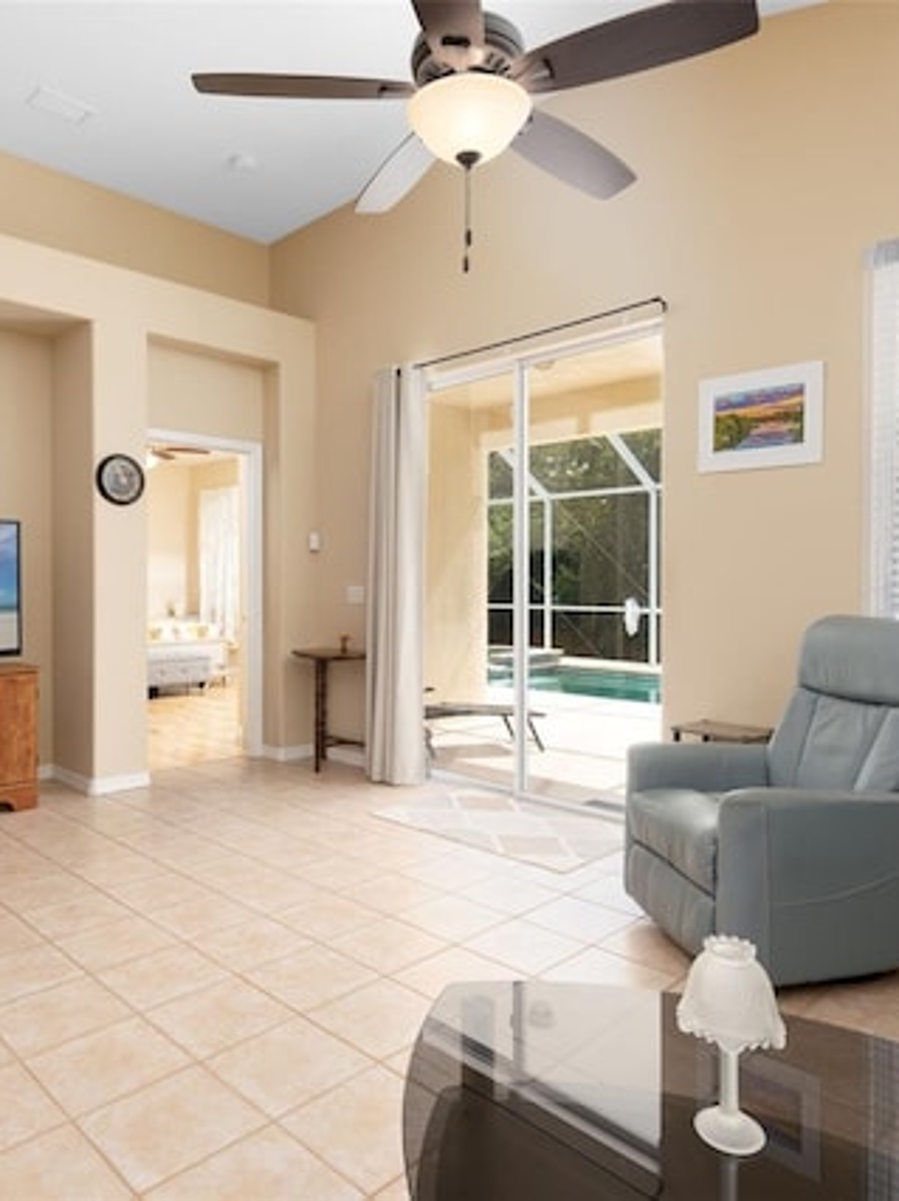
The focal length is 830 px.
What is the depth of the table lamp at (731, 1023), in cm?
120.8
